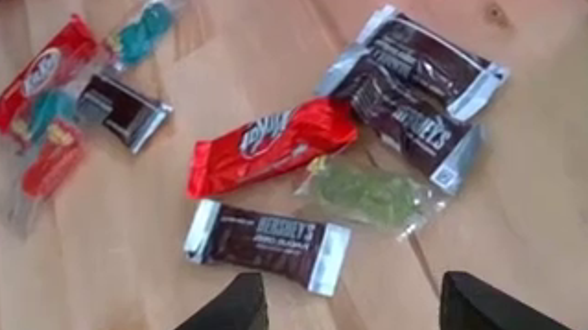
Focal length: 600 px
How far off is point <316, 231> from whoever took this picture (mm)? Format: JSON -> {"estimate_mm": 268}
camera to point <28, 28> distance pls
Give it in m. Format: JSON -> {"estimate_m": 0.436}
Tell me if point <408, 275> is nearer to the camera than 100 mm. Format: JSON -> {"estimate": false}
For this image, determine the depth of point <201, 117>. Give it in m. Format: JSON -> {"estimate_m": 0.333}
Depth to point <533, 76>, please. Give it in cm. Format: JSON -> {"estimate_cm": 26.4}
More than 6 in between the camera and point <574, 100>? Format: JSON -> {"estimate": true}
